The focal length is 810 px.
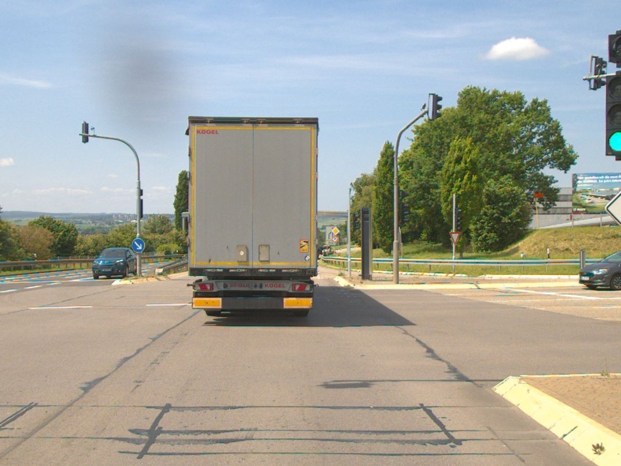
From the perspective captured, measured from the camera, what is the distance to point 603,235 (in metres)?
53.8

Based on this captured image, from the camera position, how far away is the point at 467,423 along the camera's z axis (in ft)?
23.4

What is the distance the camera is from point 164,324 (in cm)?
1646

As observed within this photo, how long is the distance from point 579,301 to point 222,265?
48.4 feet

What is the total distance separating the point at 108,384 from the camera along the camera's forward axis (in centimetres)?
905

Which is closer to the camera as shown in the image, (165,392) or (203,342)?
(165,392)

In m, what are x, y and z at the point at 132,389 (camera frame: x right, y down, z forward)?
(-1.97, 1.65, 8.83)

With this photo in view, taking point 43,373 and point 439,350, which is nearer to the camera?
point 43,373

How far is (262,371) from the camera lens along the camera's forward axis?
33.4 feet

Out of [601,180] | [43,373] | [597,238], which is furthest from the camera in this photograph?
[601,180]

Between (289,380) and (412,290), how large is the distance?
2207cm

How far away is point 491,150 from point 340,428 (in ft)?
212

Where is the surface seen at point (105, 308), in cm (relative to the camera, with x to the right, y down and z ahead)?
(-528, 186, 2065)

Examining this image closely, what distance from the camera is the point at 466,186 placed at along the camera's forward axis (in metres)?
52.9

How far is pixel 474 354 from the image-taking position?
12.1m

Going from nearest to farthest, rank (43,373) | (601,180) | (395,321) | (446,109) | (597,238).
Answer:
(43,373), (395,321), (597,238), (601,180), (446,109)

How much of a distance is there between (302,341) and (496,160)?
55032 millimetres

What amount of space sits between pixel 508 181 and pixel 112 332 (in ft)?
160

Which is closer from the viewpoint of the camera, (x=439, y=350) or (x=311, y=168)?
(x=439, y=350)

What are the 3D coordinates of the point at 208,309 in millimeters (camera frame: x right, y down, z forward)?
(-1961, 1391, 15387)

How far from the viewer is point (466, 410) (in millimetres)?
7712

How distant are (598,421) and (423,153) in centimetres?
6368

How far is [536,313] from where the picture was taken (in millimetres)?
20334
